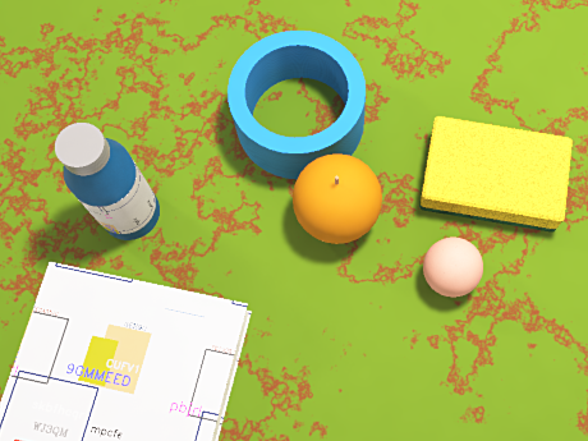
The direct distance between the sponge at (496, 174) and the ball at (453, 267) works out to 8.5 cm.
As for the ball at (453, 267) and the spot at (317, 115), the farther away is the spot at (317, 115).
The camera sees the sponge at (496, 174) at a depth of 57.3 cm.
